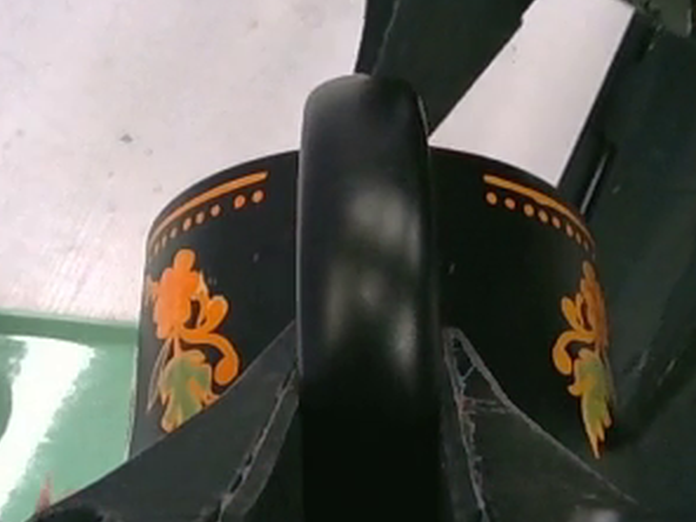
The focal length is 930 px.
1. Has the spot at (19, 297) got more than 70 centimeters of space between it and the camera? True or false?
False.
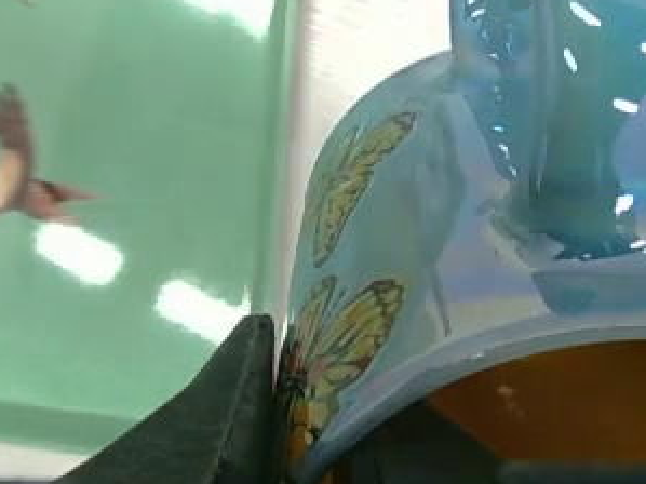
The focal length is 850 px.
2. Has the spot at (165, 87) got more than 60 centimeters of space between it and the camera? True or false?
False.
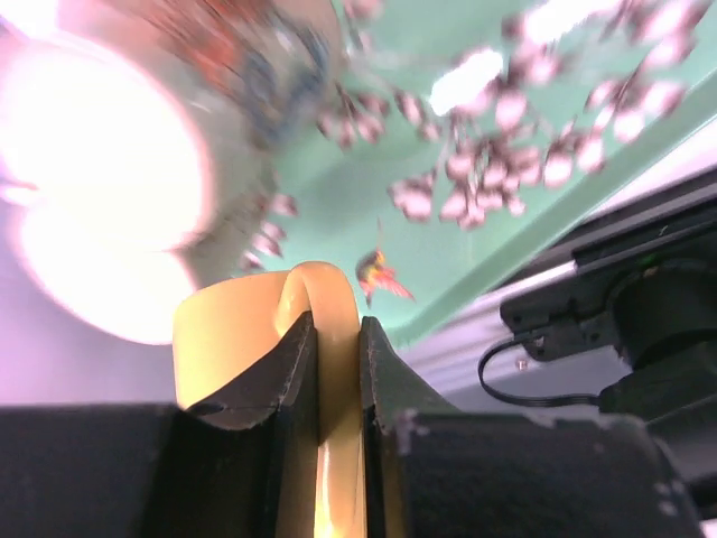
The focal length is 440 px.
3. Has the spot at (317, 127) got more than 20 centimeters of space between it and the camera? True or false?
True.
